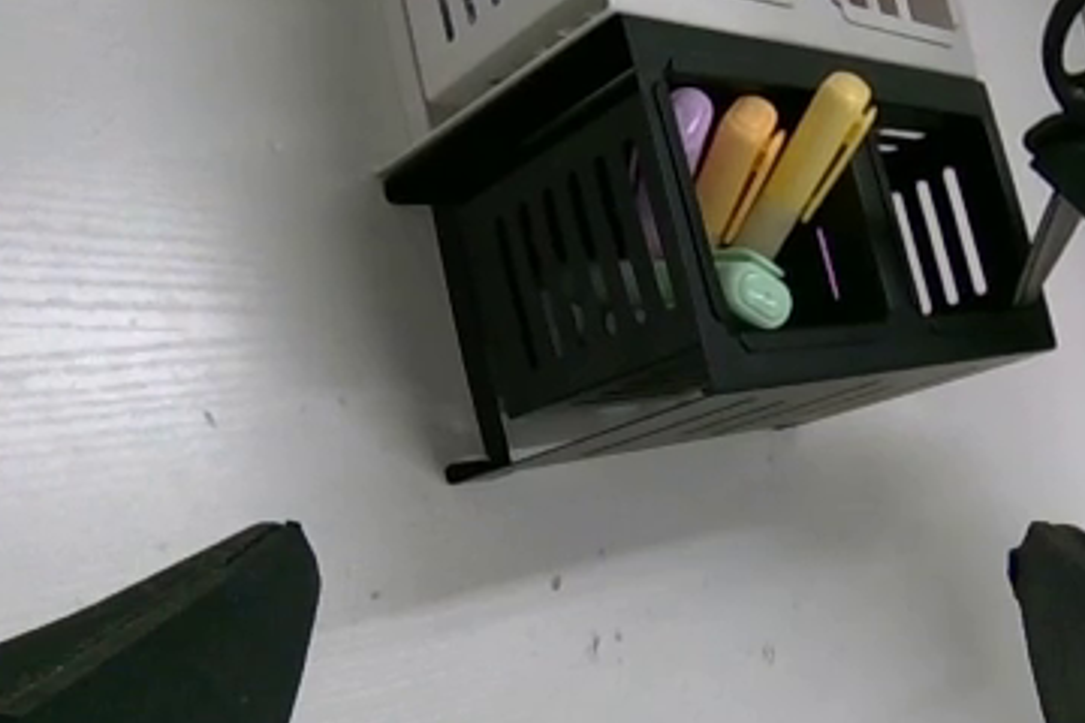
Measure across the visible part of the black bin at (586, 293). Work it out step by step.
Actual size ~ 20.8 cm
Edge pixels: (446, 277), (1002, 155)
Apparent size = sqrt((1002 - 446)**2 + (277 - 155)**2) = 569 px
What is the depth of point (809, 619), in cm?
50.4
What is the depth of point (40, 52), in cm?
33.3
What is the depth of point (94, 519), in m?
0.32
